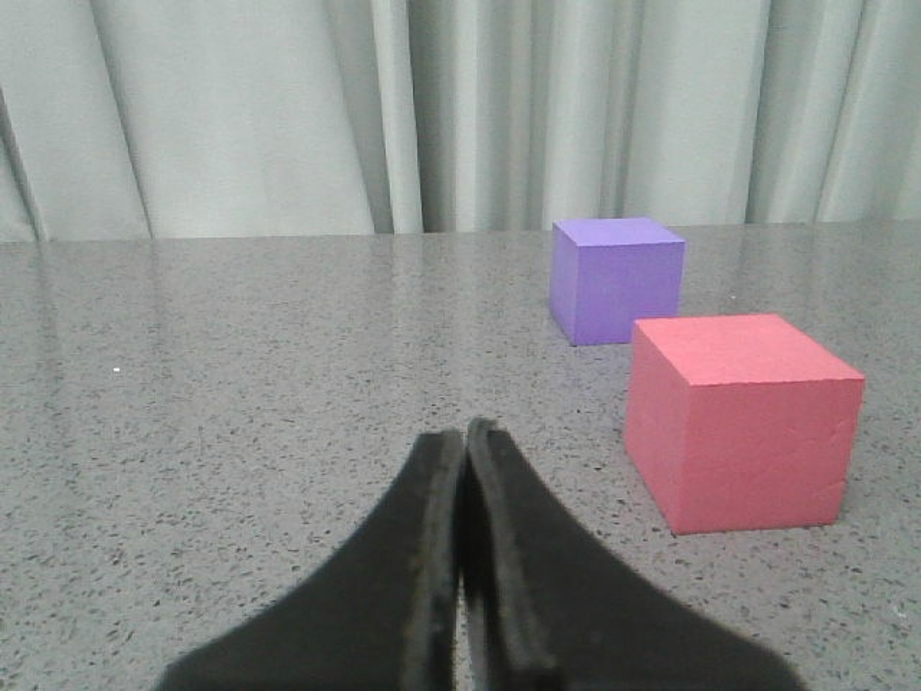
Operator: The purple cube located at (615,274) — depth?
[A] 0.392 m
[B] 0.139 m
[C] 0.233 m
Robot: A
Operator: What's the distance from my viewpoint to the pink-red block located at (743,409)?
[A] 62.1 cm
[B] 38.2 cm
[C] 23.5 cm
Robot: C
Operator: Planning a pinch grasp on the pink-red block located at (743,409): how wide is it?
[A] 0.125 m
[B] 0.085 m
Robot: B
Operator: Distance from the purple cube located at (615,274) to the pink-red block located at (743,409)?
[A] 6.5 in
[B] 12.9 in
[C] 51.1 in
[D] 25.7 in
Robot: A
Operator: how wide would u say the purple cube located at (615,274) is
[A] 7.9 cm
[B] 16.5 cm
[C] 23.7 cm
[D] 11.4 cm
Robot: A
